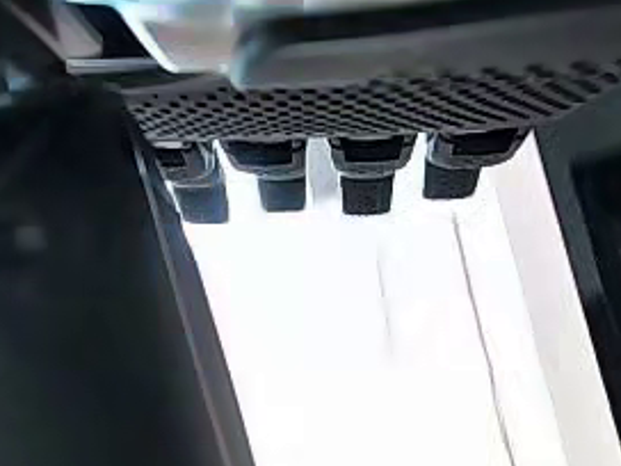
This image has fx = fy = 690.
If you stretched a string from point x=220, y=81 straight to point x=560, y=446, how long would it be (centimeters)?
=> About 50.5 cm.
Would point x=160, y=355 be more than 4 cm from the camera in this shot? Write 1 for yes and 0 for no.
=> 1
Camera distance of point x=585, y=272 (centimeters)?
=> About 57.0 cm.
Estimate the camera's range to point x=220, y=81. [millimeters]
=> About 69 mm.
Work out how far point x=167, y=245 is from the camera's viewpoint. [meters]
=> About 0.061 m.
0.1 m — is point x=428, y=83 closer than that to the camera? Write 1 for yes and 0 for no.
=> 1
